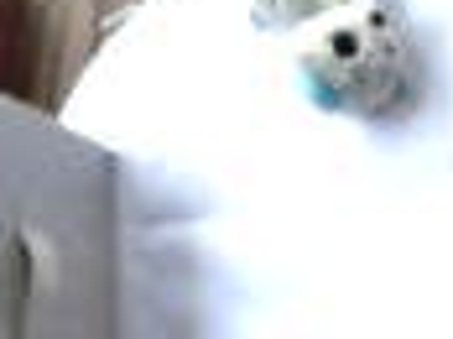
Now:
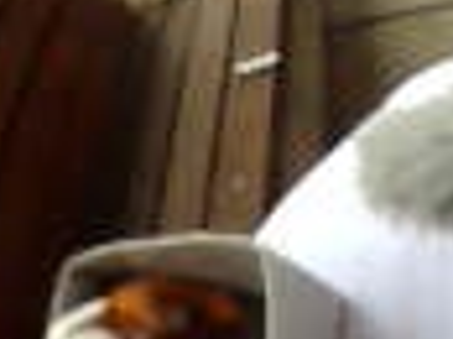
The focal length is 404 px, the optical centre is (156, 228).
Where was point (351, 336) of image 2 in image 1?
[120, 176]
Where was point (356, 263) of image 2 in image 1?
[122, 118]
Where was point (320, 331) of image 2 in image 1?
[71, 168]
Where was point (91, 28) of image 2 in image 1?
out of view
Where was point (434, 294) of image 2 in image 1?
[180, 120]
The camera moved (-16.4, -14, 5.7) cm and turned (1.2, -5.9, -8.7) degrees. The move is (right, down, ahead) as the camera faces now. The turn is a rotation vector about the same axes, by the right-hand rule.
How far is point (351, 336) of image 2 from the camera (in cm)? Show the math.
Match in image 1: (120, 176)
Lens distortion: too large to triangulate
Depth by eye ≈ 33.6 cm
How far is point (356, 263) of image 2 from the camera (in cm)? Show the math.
Match in image 1: (122, 118)
Lens distortion: too large to triangulate
Depth by eye ≈ 35.6 cm
